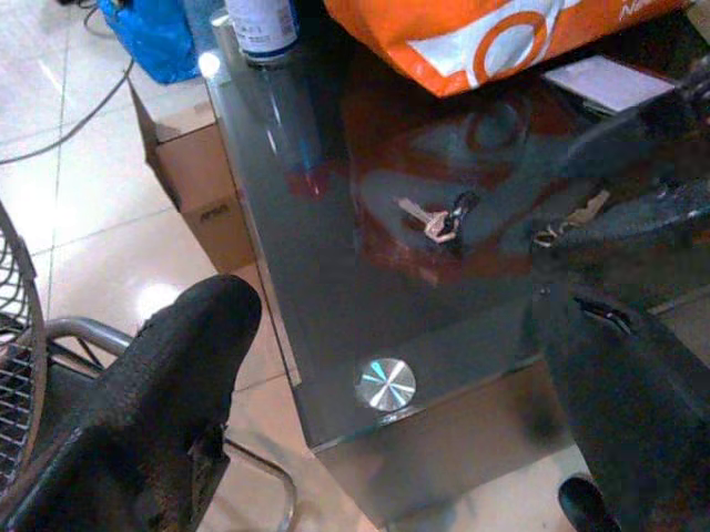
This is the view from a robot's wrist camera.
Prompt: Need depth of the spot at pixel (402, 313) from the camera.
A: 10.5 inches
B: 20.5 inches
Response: A

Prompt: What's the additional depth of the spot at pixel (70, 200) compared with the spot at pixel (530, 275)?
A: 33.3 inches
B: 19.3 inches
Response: A

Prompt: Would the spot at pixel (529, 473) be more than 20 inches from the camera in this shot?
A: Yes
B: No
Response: A

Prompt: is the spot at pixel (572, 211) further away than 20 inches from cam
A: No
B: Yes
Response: A

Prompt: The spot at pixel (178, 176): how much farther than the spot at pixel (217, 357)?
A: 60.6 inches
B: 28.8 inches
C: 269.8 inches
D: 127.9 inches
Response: B

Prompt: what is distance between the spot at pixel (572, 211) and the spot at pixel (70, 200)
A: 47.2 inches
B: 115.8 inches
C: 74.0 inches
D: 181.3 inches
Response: A

